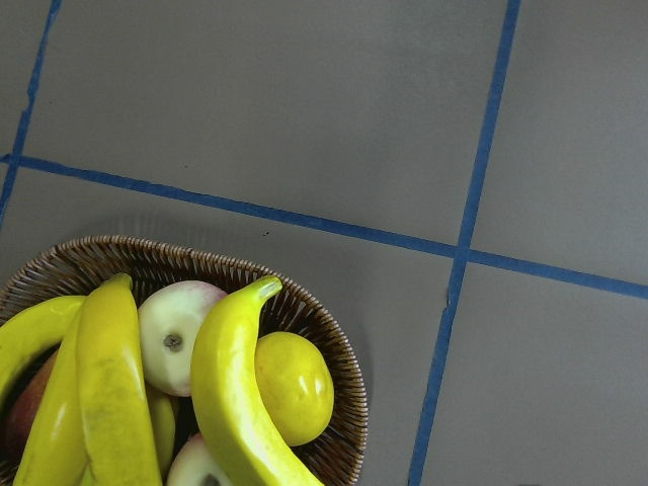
Is the spot at <128, 387> out past 50 cm from the camera? Answer: no
Which is closer: the spot at <25, 456>, the spot at <234, 102>? Answer: the spot at <25, 456>
What's the camera's distance to the spot at <454, 132>? A rough figure will do. Answer: approximately 38 cm
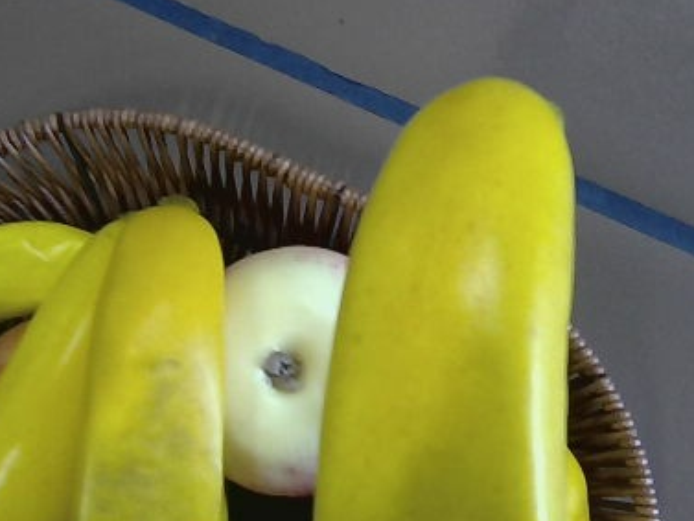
Is the spot at <291, 374> out past 14 cm from the camera? Answer: yes
Which is closer: the spot at <378, 488>, the spot at <253, 455>? Answer: the spot at <378, 488>
What's the camera's distance to the spot at <240, 61>? A rough figure will do. Answer: approximately 35 cm
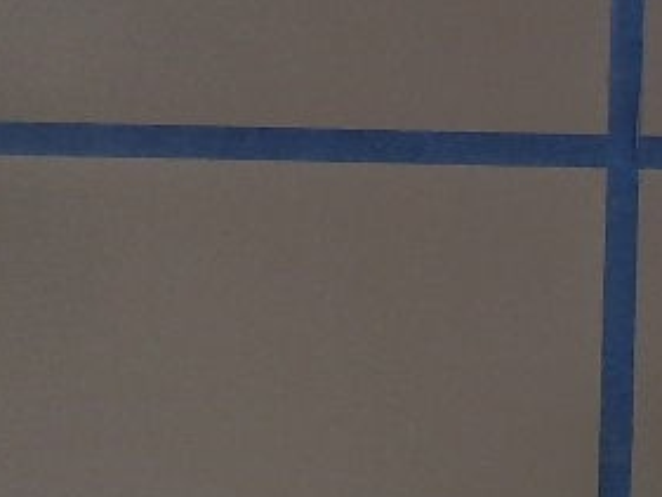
Is the spot at <531, 413> out past 20 cm from the camera? Answer: yes
What's the camera's distance to the spot at <81, 302>? A rough figure will do. Answer: approximately 35 cm
